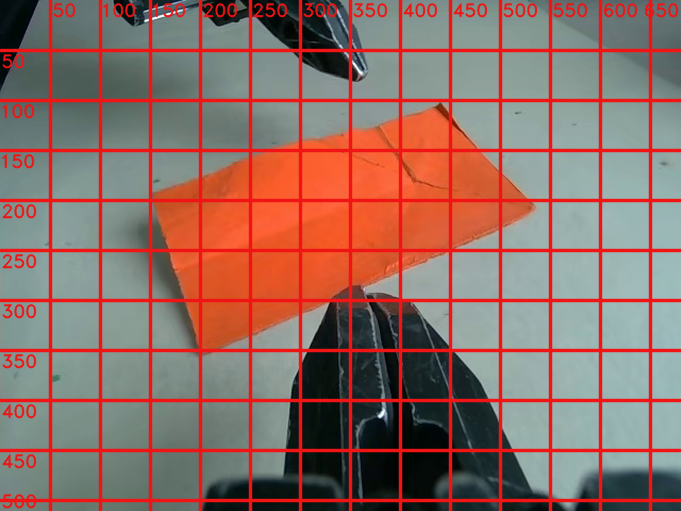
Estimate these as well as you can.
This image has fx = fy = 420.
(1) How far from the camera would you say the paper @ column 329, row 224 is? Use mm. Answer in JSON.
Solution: {"estimate_mm": 173}
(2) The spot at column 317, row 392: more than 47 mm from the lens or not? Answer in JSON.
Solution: {"estimate": true}
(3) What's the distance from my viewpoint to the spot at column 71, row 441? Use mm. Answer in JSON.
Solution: {"estimate_mm": 125}
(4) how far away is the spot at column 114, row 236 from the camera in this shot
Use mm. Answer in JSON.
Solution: {"estimate_mm": 182}
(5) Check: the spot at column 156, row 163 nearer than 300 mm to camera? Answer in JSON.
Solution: {"estimate": true}
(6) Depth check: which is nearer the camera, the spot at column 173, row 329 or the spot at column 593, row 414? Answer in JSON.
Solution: {"estimate": "spot at column 593, row 414"}
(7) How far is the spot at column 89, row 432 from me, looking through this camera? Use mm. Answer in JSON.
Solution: {"estimate_mm": 126}
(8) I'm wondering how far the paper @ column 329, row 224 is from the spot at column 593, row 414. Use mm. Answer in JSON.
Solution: {"estimate_mm": 111}
